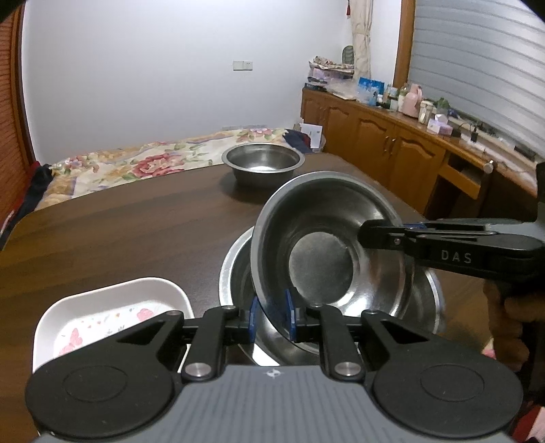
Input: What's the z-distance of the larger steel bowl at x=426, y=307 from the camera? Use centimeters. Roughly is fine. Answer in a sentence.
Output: In this image, the depth of the larger steel bowl at x=426, y=307 is roughly 18 centimeters.
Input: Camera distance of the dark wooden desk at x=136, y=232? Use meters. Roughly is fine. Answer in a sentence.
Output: The distance from the camera to the dark wooden desk at x=136, y=232 is 0.29 meters.
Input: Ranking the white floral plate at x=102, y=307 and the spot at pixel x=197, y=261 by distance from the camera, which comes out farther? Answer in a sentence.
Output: Of the white floral plate at x=102, y=307 and the spot at pixel x=197, y=261, the camera is farther from the spot at pixel x=197, y=261.
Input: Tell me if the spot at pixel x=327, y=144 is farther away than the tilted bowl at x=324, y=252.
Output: yep
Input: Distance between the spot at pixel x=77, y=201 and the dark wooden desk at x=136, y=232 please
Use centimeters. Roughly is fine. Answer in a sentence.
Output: A straight line from the spot at pixel x=77, y=201 to the dark wooden desk at x=136, y=232 would be 19 centimeters long.
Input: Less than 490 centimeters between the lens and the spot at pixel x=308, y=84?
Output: yep
